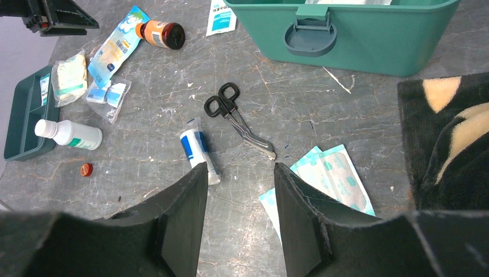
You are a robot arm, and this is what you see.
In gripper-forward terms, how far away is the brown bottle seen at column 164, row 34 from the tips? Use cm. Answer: 32.1 centimetres
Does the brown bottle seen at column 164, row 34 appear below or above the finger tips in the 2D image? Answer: above
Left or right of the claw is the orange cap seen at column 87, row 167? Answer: left
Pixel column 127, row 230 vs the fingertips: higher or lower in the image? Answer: lower
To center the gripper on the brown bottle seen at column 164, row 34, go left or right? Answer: left
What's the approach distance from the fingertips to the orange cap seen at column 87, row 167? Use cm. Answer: 17.8 centimetres
